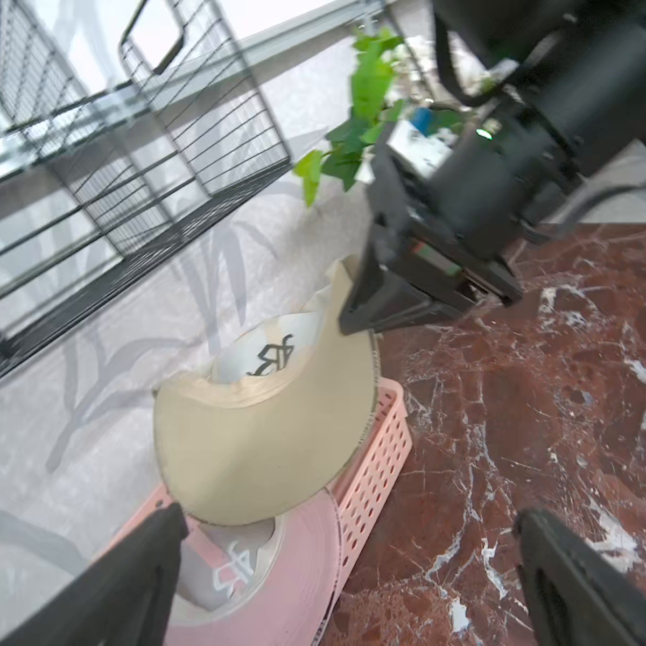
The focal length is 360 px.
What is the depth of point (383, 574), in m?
0.33
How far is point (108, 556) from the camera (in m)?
0.07
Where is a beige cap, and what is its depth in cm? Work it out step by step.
Location: (259, 438)
Edge pixels: (168, 488), (374, 344)
Size in the image = sqrt((374 - 168)^2 + (488 - 344)^2) = 251 px
Real size: about 17.1 cm
Depth = focal length * real size / size in the image = 360 * 17.1 / 251 = 24.5 cm
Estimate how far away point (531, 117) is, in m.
0.16
